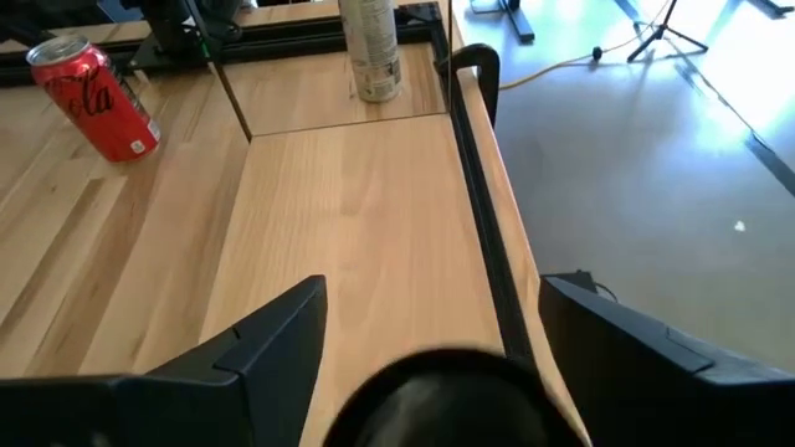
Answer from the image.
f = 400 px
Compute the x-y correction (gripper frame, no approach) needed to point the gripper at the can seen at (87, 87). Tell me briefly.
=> Go 0.320 meters left and 0.045 meters up.
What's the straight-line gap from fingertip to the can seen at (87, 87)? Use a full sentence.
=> The can seen at (87, 87) is located 0.449 meters from the end effector's fingertips.
